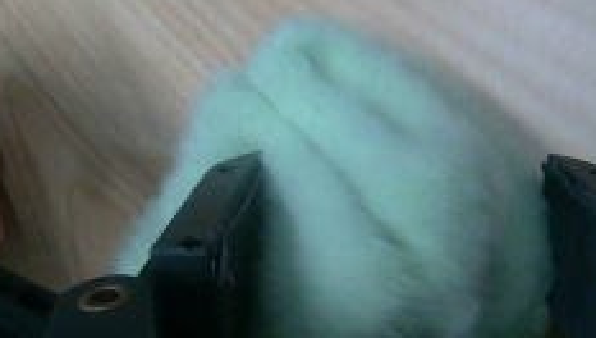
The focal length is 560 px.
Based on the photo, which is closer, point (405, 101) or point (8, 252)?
point (405, 101)

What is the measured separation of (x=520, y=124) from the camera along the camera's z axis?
4.55 inches

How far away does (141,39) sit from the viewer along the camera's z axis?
0.588 feet

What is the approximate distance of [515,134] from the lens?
0.115m

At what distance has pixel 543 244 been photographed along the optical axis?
8.5cm

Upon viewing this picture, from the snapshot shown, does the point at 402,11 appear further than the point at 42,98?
No

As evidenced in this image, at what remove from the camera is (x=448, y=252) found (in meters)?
0.076

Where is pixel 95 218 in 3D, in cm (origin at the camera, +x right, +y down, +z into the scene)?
(-5.6, 1.4, 16.3)

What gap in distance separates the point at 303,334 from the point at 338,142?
0.031 meters

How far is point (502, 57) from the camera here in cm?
12.2

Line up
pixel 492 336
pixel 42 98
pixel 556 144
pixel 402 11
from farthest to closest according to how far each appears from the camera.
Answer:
pixel 42 98, pixel 402 11, pixel 556 144, pixel 492 336

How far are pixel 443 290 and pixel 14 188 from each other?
0.154 meters

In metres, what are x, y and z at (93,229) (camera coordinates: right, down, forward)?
(-0.057, 0.017, 0.162)

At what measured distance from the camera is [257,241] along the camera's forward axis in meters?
0.088

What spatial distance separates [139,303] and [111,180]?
104mm

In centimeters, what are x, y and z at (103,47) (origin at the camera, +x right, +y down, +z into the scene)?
(-6.2, -3.9, 18.6)

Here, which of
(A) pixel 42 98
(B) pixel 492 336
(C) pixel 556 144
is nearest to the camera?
(B) pixel 492 336

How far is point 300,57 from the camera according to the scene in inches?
4.13

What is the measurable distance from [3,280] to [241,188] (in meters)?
0.037

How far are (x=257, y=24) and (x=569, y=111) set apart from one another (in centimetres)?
8.8

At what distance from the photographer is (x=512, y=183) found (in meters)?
0.087

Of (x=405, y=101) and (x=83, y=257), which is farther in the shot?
(x=83, y=257)
